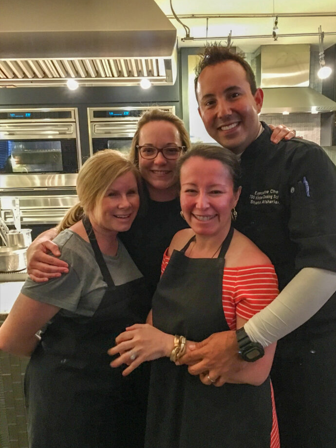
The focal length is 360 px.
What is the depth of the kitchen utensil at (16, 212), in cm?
284.2
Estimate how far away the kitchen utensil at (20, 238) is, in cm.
210.5
